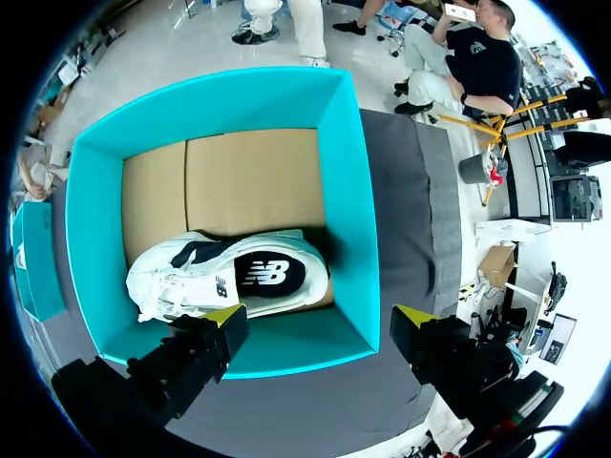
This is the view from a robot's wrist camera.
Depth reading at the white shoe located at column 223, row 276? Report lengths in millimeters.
Maybe 181 mm.
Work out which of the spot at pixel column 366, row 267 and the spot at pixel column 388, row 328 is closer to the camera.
The spot at pixel column 366, row 267, I think.
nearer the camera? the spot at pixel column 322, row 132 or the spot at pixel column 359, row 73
Looks like the spot at pixel column 322, row 132.
